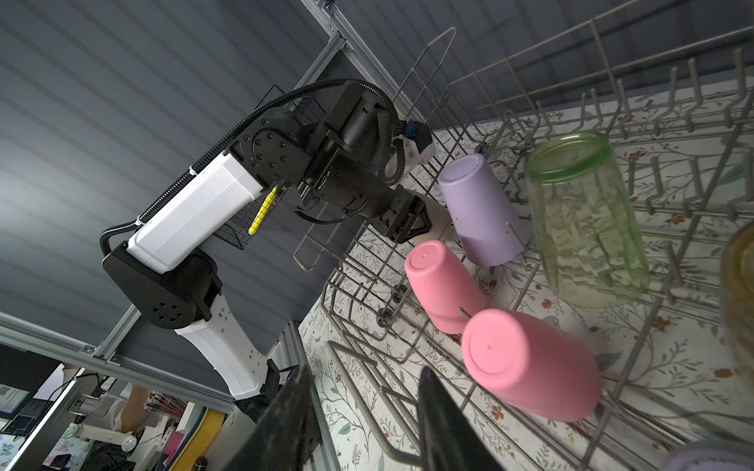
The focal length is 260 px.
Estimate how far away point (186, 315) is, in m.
0.358
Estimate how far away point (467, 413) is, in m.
0.328
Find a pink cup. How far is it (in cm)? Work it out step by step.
Location: (527, 362)
Edges: (511, 405), (550, 325)
Size in the image = sqrt((550 - 511)^2 + (405 - 325)^2) = 89 px
Real size ≈ 6.7 cm
Distance = focal length * real size / size in the image = 260 * 6.7 / 89 = 19.6 cm
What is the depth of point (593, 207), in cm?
21.0
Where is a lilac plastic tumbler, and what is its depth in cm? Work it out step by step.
Location: (485, 218)
Edges: (451, 163), (507, 261)
Size in the image = sqrt((507 - 451)^2 + (261 - 163)^2) = 113 px
Real size ≈ 14.0 cm
Distance = focal length * real size / size in the image = 260 * 14.0 / 113 = 32.2 cm
